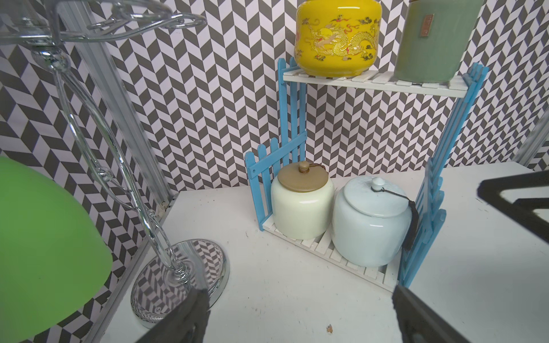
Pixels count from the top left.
### Is the lid at 304,176 within 50 mm of the gripper's line of approach? Yes or no?
No.

### What move in the gripper's own frame would carry the fingertips to the yellow canister at 338,26? Give it in millimetres. Just the number. Positive means right and up and forward.
(66, 147, 257)

### Compared with the jaws, is the blue side fence at 429,198 on the left or the right?
right

### In gripper-forward terms, how far away is the blue side fence at 429,198 from the tips? Give it in millimetres. Just the number.
173

### Could you estimate how far the lid at 304,176 is from the camera? Give it in millimetres. Just the number.
376

